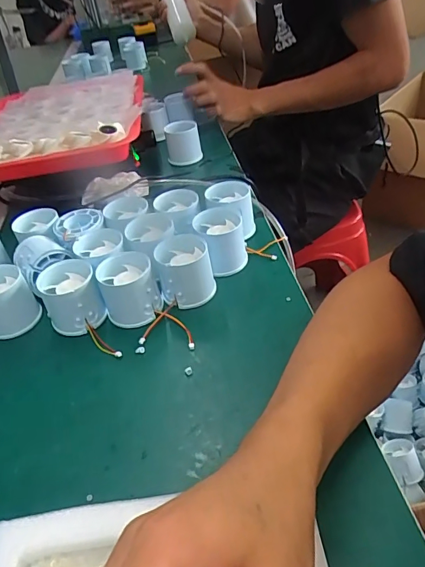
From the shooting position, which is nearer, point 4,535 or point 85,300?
point 4,535

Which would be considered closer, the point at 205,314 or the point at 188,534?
the point at 188,534

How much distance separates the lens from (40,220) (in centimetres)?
51.3

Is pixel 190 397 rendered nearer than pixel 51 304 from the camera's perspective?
Yes

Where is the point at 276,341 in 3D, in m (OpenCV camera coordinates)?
(0.056, 0.051, 0.384)

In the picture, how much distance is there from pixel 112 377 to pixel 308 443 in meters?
0.203

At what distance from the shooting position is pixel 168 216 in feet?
1.519

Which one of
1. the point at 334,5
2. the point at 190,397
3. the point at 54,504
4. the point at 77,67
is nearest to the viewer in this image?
the point at 54,504

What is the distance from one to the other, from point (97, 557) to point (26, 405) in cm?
15.1

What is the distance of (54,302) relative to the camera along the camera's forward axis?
0.386 meters

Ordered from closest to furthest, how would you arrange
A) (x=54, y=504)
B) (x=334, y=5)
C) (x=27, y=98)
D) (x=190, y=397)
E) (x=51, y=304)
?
1. (x=54, y=504)
2. (x=190, y=397)
3. (x=51, y=304)
4. (x=334, y=5)
5. (x=27, y=98)

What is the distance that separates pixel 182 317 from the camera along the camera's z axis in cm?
41.1

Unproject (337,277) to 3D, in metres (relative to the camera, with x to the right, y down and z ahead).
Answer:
(0.407, -0.020, 1.416)

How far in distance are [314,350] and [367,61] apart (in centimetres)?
58.5

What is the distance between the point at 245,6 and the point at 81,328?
1.164 m

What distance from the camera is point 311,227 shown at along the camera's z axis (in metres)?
0.896

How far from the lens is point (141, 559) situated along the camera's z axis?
0.159 m

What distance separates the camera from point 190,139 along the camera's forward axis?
2.128 feet

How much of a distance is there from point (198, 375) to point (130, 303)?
0.094 meters

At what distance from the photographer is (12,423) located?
345 mm

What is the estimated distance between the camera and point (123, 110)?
62.9 centimetres

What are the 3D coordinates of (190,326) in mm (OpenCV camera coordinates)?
(-21, 39, 399)

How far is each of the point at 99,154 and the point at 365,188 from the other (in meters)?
0.615
